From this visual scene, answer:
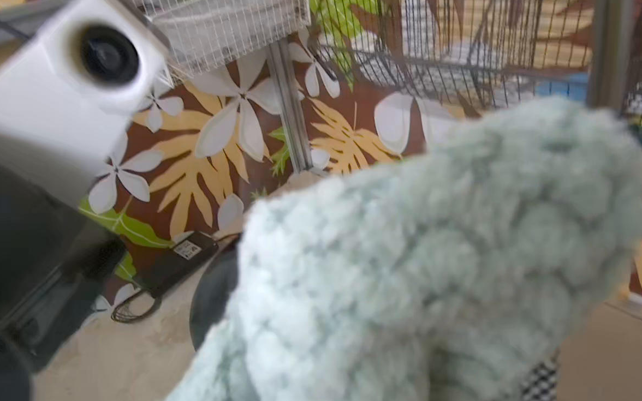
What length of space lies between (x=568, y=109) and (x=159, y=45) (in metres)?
0.140

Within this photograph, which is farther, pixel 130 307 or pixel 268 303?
pixel 130 307

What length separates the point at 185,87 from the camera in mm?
694

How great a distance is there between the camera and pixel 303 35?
0.734 metres

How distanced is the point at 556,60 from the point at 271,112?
569mm

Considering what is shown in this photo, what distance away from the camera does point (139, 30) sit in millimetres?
141

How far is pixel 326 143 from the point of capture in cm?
85.7

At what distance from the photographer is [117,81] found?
0.146 metres

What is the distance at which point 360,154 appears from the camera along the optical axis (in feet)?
2.583

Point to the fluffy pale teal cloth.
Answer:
(415,323)

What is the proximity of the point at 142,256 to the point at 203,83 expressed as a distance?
332 mm

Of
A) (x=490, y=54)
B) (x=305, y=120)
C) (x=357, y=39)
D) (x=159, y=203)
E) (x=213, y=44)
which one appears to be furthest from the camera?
(x=305, y=120)

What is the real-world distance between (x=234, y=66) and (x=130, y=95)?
64.9 centimetres

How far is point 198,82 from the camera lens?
27.95 inches

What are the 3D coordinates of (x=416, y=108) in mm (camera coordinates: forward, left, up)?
(620, -163, 142)

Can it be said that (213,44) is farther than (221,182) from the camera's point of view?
No

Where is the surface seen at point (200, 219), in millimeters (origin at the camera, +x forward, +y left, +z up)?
(798, 255, -39)

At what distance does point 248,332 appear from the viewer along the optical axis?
0.060 meters
